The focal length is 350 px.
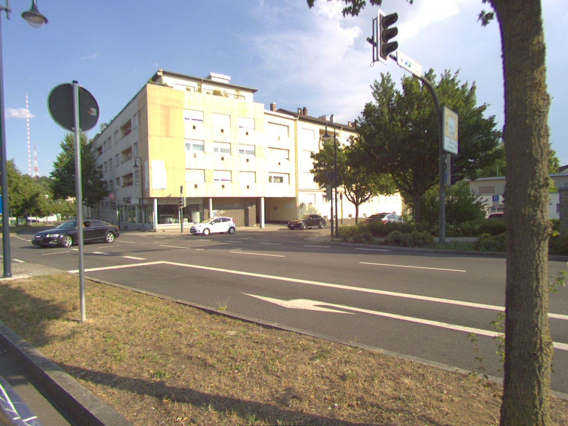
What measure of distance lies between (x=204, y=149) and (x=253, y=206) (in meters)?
8.79

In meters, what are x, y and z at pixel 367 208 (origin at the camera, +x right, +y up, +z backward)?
(12.85, 0.59, -54.35)

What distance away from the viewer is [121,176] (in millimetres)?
41234

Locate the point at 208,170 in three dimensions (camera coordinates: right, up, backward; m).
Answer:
(-7.43, 4.04, -34.79)

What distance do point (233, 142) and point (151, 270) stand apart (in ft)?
91.5

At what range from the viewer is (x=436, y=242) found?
1431cm

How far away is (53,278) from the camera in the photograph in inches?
312

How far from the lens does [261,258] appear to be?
12.5 meters

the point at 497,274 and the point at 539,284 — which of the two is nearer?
the point at 539,284

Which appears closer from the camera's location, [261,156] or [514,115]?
[514,115]

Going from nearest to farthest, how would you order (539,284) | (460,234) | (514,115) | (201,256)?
(514,115) → (539,284) → (201,256) → (460,234)

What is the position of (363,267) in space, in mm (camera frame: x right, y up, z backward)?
(2233, -1500, -9955)

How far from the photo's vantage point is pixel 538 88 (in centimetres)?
172

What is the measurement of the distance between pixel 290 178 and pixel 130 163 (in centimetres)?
1777

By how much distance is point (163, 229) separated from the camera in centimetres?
3425

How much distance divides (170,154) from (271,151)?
1196 centimetres

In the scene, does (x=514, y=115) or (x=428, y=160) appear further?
(x=428, y=160)

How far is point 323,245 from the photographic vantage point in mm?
17580

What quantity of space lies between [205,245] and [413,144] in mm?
11716

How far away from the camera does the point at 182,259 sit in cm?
1243

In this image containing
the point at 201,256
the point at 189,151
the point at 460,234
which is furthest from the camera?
the point at 189,151

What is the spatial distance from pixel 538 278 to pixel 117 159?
1759 inches

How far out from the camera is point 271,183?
4037 centimetres
